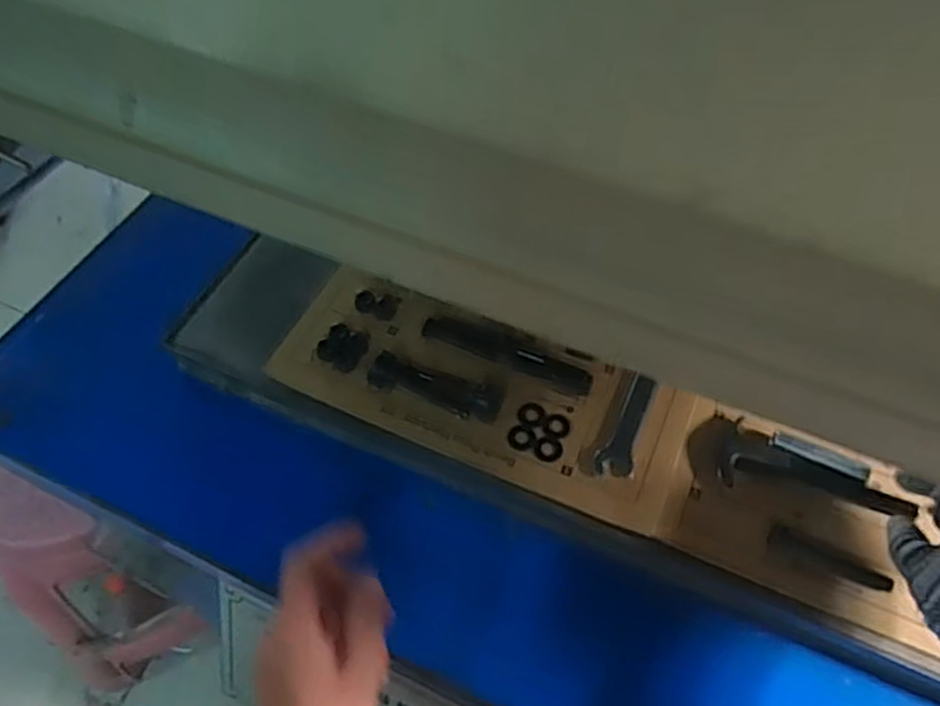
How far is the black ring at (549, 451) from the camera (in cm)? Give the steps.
Edges: (532, 449), (563, 449)
Real size ≈ 2.3 cm
Size in pixels = 563 - 532 = 31 px
Focal length ≈ 720 px
Distance from the camera = focal length · real size / size in pixels = 720 · 2.3 / 31 = 53.4 cm
